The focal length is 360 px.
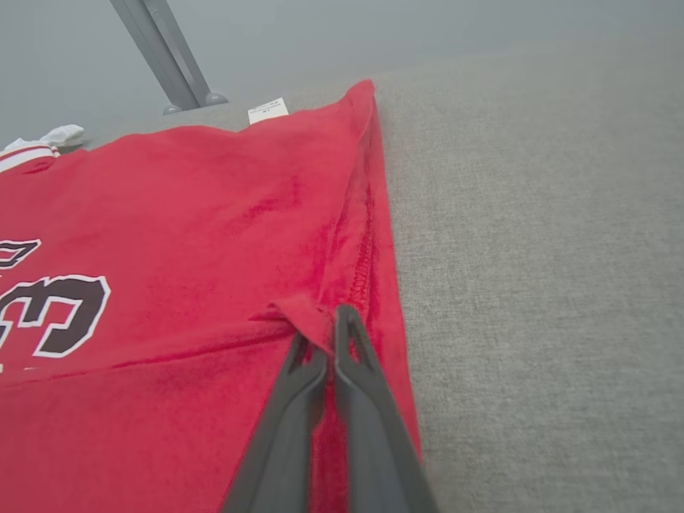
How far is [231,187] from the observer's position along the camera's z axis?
18.7 cm

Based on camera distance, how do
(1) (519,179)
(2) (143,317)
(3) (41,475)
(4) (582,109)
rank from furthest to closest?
(4) (582,109) → (1) (519,179) → (2) (143,317) → (3) (41,475)

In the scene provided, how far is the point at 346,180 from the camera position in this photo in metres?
0.174

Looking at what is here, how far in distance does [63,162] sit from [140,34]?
0.391m

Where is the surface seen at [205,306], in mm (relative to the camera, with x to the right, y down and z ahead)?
(-55, 20, 142)

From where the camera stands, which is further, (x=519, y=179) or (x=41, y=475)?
(x=519, y=179)

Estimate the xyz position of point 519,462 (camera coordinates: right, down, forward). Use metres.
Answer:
(0.050, 0.058, 0.099)

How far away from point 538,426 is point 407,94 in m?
0.208

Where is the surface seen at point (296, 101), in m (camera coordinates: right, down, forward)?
(-0.032, -0.109, 0.263)

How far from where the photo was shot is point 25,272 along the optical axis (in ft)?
0.599

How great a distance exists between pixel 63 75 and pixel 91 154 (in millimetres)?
487

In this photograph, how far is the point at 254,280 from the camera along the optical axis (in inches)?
5.76

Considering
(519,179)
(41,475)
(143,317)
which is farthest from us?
(519,179)

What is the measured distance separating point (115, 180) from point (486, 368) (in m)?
0.216

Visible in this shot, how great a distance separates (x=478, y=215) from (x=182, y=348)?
13.1cm

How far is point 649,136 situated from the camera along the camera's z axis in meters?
0.173

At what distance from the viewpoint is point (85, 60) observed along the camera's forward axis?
54.9 centimetres

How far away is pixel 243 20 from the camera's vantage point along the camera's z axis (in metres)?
0.513

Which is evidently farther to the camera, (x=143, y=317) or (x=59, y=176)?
(x=59, y=176)

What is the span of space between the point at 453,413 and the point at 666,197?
0.412 ft

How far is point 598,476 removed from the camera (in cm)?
9.4

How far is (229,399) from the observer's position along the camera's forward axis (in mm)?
113

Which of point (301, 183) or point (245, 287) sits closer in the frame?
point (245, 287)
